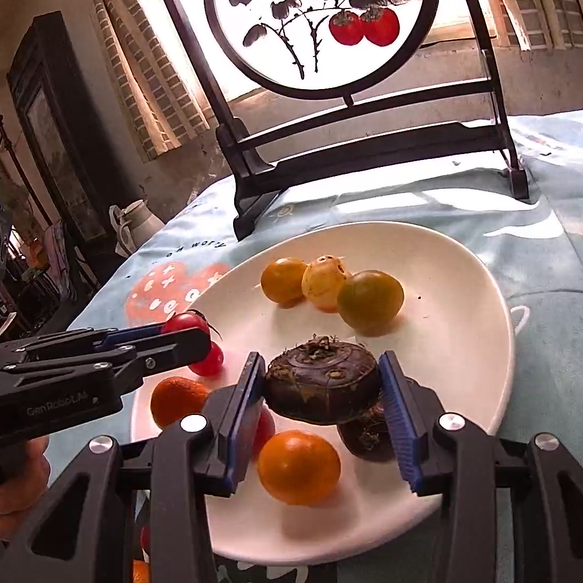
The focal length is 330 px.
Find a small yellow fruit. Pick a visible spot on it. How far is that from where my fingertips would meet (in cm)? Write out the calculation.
Where the fingertips would meet: at (327, 367), depth ~ 12.9 cm
Small yellow fruit: at (324, 277), depth ~ 23.1 cm
Ahead = object depth - fingertip depth = 23.1 - 12.9 = 10.2 cm
Right of the fingertips ~ -0.2 cm
Down from the fingertips ~ -3.6 cm
Distance = sqrt(ahead**2 + right**2 + down**2) = sqrt(10.2**2 + (-0.2)**2 + (-3.6)**2) = 10.8 cm
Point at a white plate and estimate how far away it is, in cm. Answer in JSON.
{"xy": [451, 337], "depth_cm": 18.3}
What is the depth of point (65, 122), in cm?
100.7
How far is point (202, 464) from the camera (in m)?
0.065
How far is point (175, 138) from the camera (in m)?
1.017
